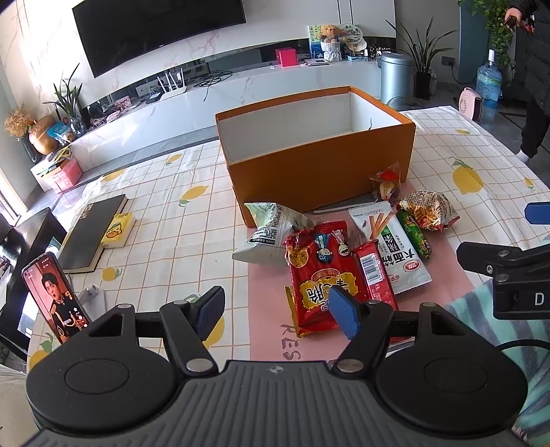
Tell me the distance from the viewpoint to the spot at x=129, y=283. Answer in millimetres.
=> 353 millimetres.
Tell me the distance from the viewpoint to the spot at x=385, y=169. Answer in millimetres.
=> 375 millimetres.
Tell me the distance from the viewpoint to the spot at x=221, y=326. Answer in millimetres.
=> 289 millimetres.
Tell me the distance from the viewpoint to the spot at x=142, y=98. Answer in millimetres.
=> 1639 millimetres.
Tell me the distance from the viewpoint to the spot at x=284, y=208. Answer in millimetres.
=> 319 millimetres.
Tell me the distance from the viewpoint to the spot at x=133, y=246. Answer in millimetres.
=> 409 millimetres.
